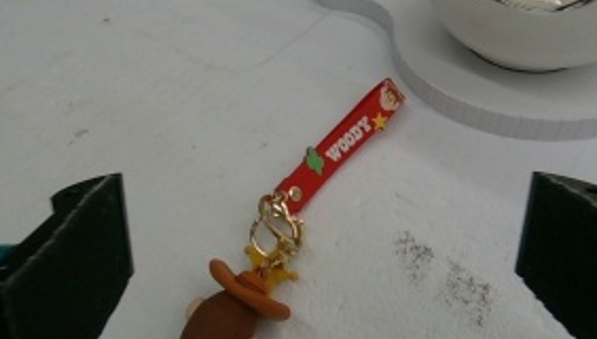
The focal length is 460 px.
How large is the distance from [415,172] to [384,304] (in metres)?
0.08

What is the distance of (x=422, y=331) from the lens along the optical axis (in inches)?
7.65

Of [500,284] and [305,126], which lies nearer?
[500,284]

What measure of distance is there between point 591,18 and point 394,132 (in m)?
0.11

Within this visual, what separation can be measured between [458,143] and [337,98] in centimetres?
7.9

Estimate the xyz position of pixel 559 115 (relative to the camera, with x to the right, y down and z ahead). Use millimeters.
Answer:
(138, -29, 251)

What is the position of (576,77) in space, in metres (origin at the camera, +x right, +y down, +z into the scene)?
(0.157, -0.052, 0.269)

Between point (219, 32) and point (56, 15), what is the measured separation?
169mm

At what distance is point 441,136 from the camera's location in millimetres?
268

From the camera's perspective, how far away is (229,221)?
0.24 meters

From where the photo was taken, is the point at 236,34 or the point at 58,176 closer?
the point at 58,176

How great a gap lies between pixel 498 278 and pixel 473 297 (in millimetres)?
15

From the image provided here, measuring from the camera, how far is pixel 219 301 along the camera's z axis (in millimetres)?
187

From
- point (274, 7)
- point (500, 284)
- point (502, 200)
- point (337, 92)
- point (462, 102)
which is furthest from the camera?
point (274, 7)

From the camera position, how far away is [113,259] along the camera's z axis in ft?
0.28

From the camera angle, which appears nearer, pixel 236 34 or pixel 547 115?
pixel 547 115

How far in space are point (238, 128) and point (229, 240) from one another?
84 mm

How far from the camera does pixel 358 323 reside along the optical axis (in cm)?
19.9

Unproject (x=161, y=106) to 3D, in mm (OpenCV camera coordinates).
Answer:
(-92, -42, 306)

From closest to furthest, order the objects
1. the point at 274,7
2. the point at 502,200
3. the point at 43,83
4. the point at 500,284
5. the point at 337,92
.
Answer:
the point at 500,284 < the point at 502,200 < the point at 337,92 < the point at 43,83 < the point at 274,7

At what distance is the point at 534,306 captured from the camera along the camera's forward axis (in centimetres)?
19.7

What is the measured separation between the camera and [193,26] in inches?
14.53

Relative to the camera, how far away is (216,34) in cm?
35.8
